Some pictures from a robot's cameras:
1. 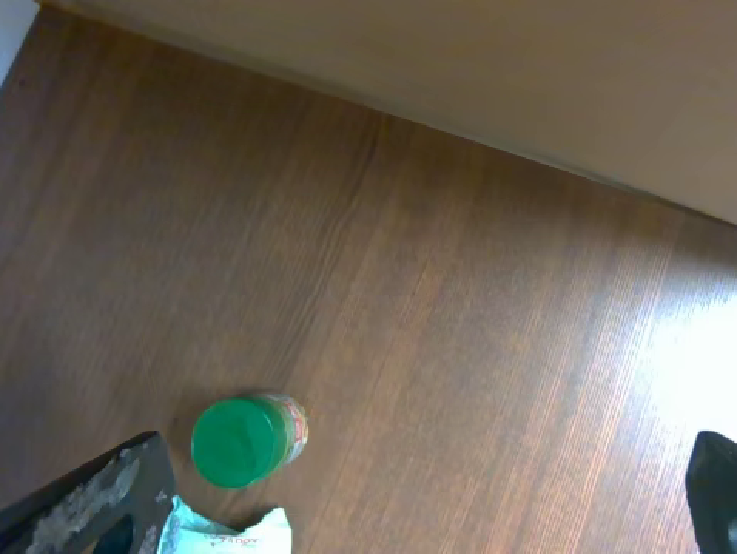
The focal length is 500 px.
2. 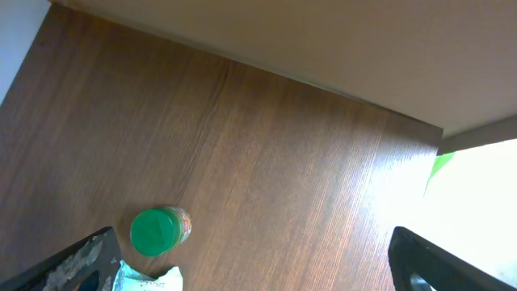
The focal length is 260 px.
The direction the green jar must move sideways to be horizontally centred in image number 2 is right.
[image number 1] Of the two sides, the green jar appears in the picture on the left.
